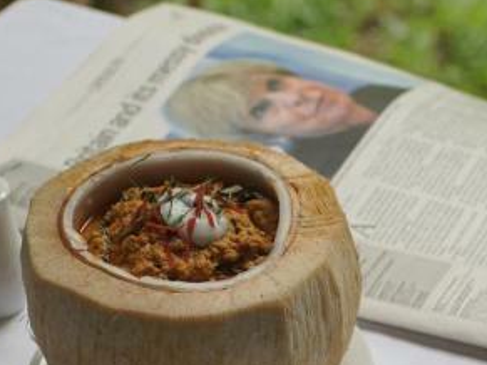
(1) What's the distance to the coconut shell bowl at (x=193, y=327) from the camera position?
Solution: Judging by eye, the coconut shell bowl at (x=193, y=327) is 1038 mm from the camera.
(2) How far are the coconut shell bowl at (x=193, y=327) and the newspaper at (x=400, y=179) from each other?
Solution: As the crow flies, the coconut shell bowl at (x=193, y=327) to the newspaper at (x=400, y=179) is 340 mm.
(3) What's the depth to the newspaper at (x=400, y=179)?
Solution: The range from the camera to the newspaper at (x=400, y=179) is 1344 mm.
